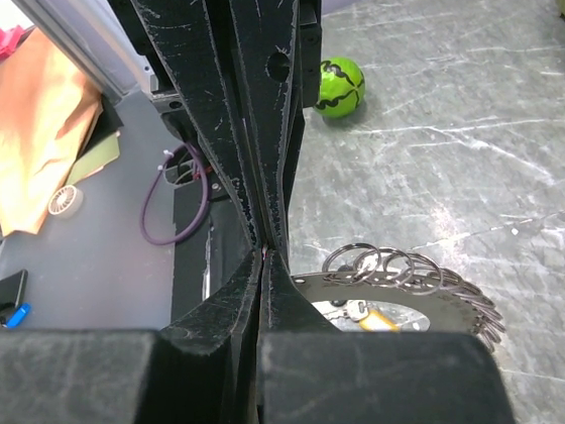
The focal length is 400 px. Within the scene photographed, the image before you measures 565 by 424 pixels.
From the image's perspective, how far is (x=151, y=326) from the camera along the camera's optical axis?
510 millimetres

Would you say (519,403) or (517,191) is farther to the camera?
(517,191)

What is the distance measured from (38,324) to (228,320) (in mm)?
634

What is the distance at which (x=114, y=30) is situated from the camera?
0.444 m

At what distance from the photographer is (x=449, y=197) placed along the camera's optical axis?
0.456 m

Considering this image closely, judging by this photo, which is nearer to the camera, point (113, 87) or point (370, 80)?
point (370, 80)

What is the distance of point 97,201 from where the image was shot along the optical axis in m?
0.686

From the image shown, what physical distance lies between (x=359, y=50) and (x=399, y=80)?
0.344 feet

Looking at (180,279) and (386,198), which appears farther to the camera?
(180,279)

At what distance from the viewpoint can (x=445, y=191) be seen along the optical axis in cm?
46.2

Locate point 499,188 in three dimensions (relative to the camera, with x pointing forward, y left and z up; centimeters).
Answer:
(44.0, -24.1, 2.6)

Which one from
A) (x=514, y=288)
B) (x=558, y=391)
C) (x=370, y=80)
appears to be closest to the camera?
(x=558, y=391)

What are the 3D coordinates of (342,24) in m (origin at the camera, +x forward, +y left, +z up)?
(0.698, -0.106, 0.332)

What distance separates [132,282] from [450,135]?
47.1 cm

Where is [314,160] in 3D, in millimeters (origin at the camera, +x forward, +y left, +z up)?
(559, -44, 73)

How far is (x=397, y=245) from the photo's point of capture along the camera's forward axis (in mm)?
450

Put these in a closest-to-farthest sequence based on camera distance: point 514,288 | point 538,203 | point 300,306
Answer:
point 300,306 → point 514,288 → point 538,203

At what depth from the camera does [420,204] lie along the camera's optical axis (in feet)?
1.525

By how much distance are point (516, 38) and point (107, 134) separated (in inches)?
28.15

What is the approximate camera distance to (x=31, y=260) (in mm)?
669

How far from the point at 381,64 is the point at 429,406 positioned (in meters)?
0.644

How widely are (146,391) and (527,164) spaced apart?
19.85 inches

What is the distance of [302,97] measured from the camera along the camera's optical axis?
0.179 m
